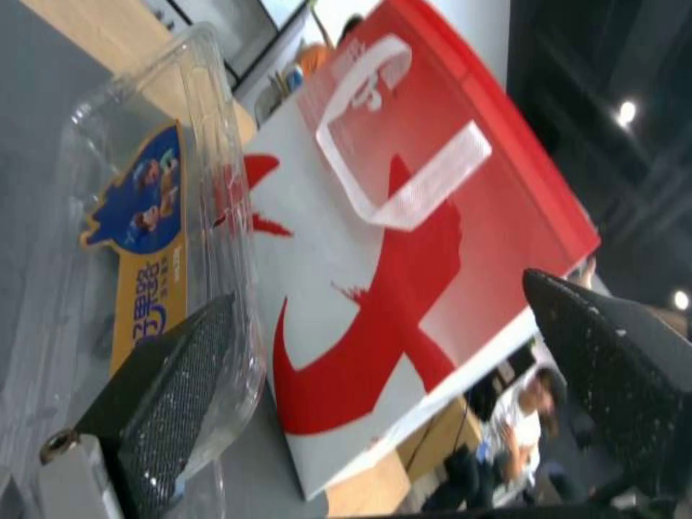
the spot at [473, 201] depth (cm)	27.6
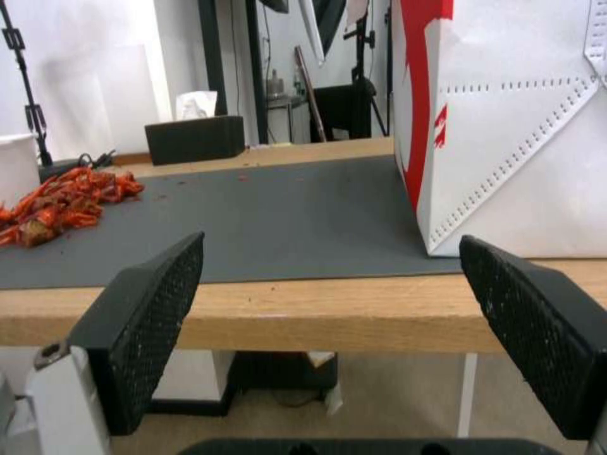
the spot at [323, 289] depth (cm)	22.5
